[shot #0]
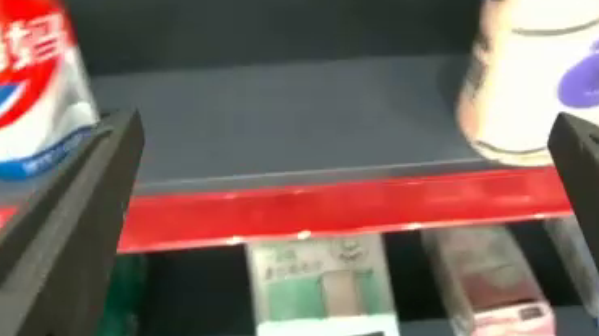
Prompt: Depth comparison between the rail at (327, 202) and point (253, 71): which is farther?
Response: Point (253, 71).

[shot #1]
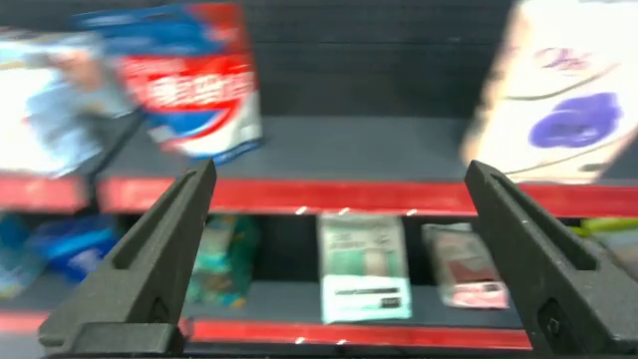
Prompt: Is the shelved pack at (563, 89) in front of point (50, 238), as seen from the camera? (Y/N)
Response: Y.

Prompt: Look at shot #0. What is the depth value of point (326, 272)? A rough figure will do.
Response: 66 centimetres.

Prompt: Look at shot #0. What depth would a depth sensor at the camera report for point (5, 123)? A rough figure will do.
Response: 34 centimetres.

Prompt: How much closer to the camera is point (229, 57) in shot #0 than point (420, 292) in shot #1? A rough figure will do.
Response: 24 centimetres.

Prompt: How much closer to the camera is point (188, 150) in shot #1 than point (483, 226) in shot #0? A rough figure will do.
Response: 36 centimetres.

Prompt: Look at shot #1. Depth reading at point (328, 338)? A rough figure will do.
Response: 65 centimetres.

